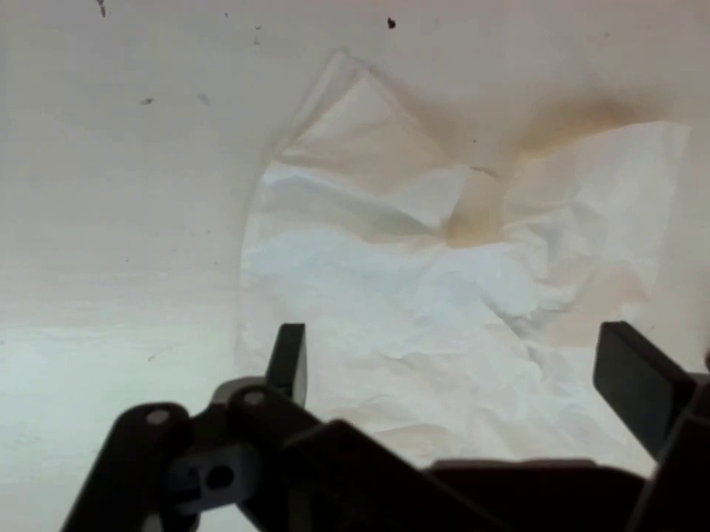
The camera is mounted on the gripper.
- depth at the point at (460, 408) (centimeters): 27.5
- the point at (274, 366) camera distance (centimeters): 13.0
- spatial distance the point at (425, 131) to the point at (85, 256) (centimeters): 15.8
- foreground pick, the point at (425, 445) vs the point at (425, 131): point at (425, 131)
